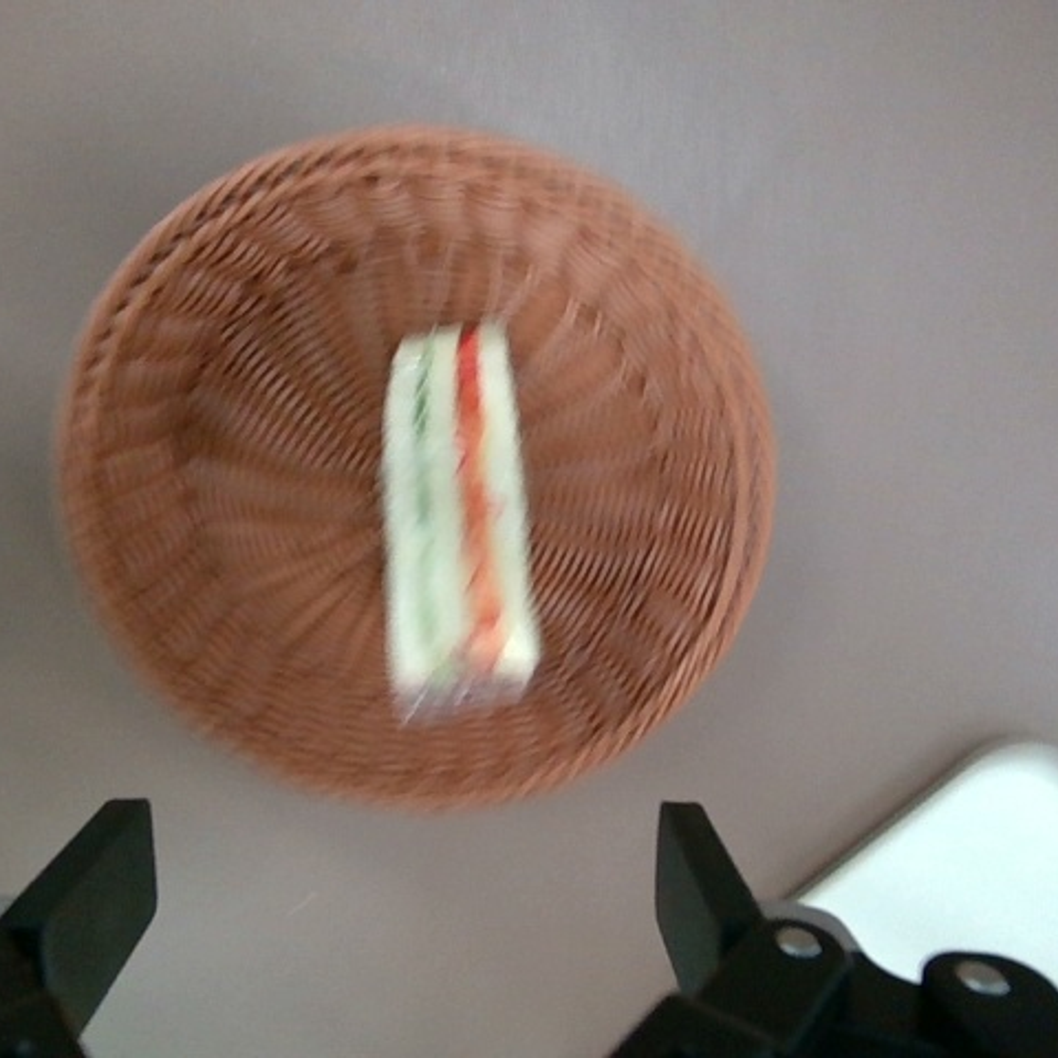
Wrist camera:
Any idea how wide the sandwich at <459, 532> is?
That'd be about 2 inches.
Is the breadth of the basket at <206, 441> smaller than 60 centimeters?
yep
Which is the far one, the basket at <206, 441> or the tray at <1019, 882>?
Farther: the tray
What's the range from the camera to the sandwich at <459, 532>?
About 12 inches from the camera.
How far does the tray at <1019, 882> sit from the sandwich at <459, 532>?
About 16 inches.
